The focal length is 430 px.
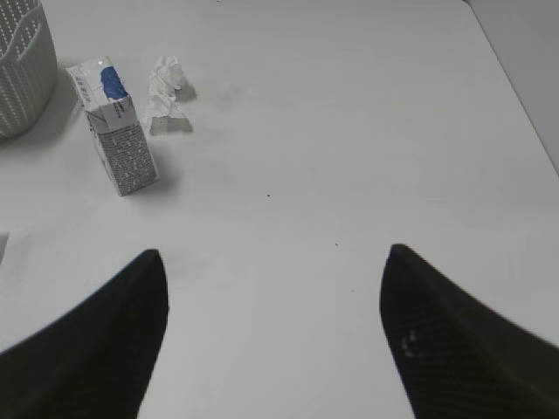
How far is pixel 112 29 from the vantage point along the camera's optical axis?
567 mm

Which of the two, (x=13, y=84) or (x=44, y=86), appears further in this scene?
(x=44, y=86)

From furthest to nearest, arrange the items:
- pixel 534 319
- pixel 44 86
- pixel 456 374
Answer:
pixel 44 86
pixel 534 319
pixel 456 374

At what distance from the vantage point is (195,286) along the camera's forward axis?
1.140ft

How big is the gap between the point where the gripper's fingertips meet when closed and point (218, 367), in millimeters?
218

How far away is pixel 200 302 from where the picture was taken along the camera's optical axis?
1.113 feet

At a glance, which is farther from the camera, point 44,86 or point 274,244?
point 44,86

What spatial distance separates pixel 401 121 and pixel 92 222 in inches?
12.96

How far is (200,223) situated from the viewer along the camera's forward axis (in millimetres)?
384

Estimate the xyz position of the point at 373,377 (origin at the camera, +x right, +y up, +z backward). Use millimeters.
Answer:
(66, -132, -308)

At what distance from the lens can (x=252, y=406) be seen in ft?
0.966

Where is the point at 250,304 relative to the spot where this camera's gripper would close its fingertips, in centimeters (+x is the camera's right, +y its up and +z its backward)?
(-2.3, -6.2, -21.8)

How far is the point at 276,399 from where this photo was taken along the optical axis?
298 mm

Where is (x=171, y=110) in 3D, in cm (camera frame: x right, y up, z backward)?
(-11.2, 8.5, -43.9)

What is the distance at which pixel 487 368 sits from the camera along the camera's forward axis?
68 millimetres

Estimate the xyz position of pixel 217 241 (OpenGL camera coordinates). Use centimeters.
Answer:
(-5.5, -4.2, -37.3)

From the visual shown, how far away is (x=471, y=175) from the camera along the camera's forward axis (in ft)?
1.401

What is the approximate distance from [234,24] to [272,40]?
6.2cm

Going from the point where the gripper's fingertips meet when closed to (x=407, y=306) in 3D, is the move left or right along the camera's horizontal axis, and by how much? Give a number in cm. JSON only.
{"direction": "right", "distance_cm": 3.1}

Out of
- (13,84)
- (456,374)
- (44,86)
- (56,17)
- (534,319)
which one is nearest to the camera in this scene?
(456,374)

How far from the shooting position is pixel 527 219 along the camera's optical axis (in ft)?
1.298

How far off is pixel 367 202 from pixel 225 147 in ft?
0.506

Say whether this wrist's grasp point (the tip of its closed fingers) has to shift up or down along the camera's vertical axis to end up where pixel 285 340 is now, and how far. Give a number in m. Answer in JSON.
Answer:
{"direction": "down", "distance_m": 0.085}

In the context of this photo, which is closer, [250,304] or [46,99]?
[250,304]

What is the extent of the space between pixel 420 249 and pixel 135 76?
0.373 metres

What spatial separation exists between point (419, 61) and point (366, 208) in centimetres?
24.4

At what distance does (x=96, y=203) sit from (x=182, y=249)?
0.317 ft
